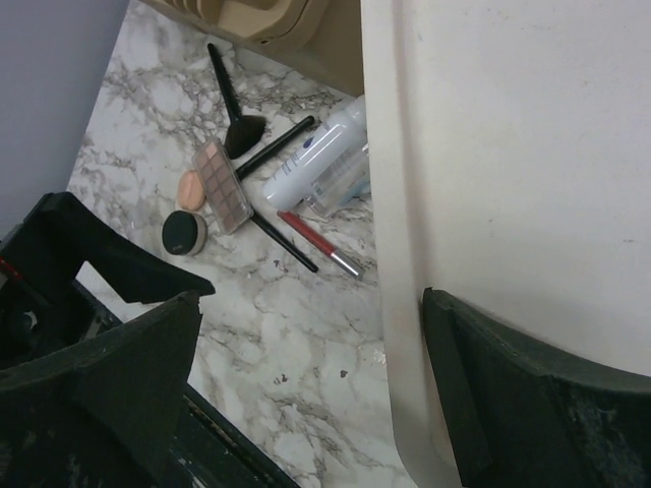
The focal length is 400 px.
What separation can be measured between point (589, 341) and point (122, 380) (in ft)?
0.438

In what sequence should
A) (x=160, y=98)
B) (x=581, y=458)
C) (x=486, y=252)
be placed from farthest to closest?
(x=160, y=98)
(x=486, y=252)
(x=581, y=458)

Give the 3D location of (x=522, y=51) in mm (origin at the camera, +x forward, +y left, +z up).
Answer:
(144, -71, 72)

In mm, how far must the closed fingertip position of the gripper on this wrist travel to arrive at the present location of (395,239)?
38

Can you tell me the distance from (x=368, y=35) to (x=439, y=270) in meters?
0.102

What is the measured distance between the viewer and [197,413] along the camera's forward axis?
532 millimetres

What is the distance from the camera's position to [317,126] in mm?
478

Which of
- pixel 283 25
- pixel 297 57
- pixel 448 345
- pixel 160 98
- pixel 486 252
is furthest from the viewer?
pixel 160 98

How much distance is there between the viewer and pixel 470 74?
153 millimetres

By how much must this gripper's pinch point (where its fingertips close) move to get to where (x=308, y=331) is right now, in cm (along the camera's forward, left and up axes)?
(30.8, 1.7, -7.8)

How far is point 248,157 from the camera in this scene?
1.739ft

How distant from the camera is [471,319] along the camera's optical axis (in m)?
0.107

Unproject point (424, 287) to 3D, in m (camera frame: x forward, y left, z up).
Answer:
(0.147, -0.035, -0.015)

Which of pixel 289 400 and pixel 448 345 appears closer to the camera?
pixel 448 345

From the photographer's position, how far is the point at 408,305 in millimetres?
144

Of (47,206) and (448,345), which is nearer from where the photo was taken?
(448,345)

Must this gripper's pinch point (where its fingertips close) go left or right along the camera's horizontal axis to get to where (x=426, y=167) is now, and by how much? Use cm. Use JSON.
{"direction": "right", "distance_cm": 4.4}

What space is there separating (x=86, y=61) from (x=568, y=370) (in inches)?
35.75

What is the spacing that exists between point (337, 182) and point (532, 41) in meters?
0.281

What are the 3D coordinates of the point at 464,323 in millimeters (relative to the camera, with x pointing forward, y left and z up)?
(105, -36, -20)

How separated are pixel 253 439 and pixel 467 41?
0.475 meters

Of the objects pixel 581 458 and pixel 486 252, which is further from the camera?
pixel 486 252

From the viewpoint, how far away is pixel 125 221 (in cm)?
64.7

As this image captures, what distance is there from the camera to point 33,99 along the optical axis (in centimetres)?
69.4

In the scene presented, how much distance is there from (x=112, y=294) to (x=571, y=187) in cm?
68.3

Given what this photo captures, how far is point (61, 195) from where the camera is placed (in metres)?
0.260

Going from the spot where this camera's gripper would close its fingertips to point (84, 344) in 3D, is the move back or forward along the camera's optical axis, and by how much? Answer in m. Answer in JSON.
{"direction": "back", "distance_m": 0.053}
